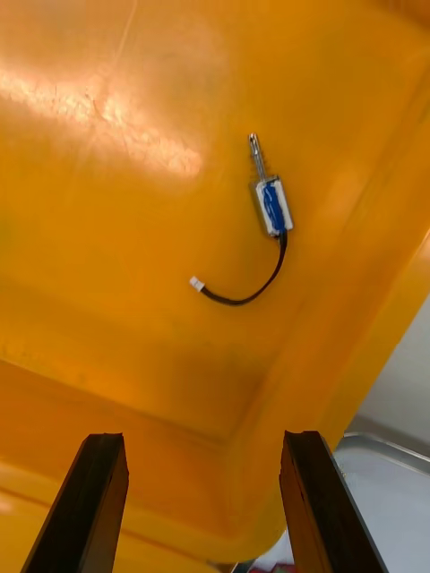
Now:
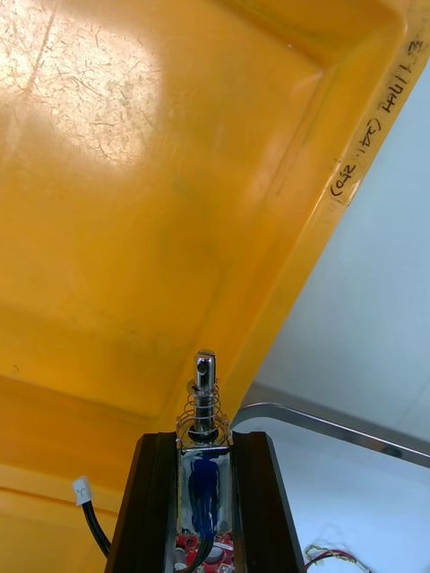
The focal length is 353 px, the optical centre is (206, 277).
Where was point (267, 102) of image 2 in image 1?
[370, 80]
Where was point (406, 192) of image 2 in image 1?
out of view
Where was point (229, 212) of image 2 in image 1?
[322, 208]
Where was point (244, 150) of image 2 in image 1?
[341, 137]
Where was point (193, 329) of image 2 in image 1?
[276, 341]
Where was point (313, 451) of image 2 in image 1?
[411, 493]
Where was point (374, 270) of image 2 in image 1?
out of view
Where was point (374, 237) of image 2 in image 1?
out of view
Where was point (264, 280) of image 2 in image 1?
[378, 282]
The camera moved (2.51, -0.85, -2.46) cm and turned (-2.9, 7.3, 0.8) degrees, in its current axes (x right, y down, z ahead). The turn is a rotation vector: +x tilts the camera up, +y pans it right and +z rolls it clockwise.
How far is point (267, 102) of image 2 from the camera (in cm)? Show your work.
Match in image 1: (370, 80)
Lens distortion: small
With the camera's turn undone = (370, 80) rotated by (2.9, -7.3, -0.8) degrees = (319, 64)
Disparity in x = 319 - 267 = 52 px
Pixels from centre = 319 - 206 = 113 px
Depth = (focal length * move right - pixels from centre * move ahead) / disparity = (353 * 2.51 - 113 * (-2.46)) / 52 = (886.03 - (-277.98)) / 52 = 1164.01 / 52 = 22.4 cm
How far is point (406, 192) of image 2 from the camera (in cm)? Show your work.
Match in image 1: out of view, so can't triangulate
Depth by eye ~ 24.4 cm
